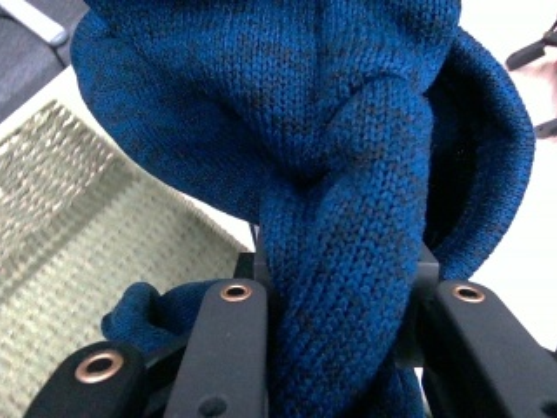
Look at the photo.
Question: Tell me the distance between the camera and point <244, 309>. Tell me briefly.
Answer: 0.070 m from the camera.

Question: Tell me the distance between the camera and point <519, 115>. Tell me briefly.
Answer: 0.100 m from the camera.

Question: Tell me the distance between the camera and point <86, 340>. Tell me briefly.
Answer: 0.352 m from the camera.

